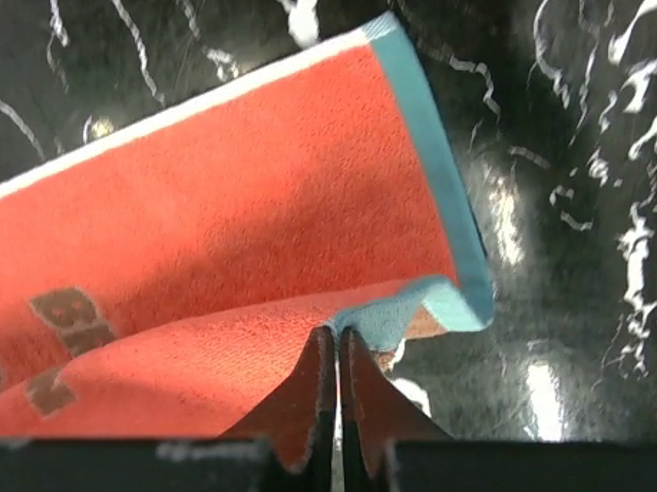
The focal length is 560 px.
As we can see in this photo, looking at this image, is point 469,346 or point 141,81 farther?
point 469,346

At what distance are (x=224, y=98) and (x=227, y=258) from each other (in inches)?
2.89

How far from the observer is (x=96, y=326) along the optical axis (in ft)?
0.982

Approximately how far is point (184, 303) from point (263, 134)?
99mm

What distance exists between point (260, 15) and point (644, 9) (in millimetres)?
132

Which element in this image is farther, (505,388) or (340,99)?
(505,388)

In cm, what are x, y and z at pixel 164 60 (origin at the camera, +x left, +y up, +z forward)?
(6.5, 7.3, 22.5)

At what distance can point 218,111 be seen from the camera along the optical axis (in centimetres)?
22.8

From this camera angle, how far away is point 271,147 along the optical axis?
230 millimetres

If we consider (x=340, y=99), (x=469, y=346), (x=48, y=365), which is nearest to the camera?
(x=340, y=99)

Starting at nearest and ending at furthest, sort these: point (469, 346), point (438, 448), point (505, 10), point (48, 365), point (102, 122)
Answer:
point (438, 448)
point (505, 10)
point (102, 122)
point (469, 346)
point (48, 365)

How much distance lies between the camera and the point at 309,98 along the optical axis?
0.218 meters

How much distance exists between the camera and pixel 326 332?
141mm

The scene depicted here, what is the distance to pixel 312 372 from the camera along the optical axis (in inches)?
4.33

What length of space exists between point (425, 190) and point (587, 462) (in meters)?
0.197

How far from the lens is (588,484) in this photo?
32 millimetres

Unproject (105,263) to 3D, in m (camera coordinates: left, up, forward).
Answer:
(0.109, -0.009, 0.278)

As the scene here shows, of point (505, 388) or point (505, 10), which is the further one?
point (505, 388)

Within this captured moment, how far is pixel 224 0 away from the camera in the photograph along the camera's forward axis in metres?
0.210

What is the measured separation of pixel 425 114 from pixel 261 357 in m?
0.108

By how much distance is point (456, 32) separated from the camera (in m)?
0.200

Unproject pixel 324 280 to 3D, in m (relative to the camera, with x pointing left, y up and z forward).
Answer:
(0.002, -0.016, 0.252)

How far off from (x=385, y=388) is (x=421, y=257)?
14.1cm
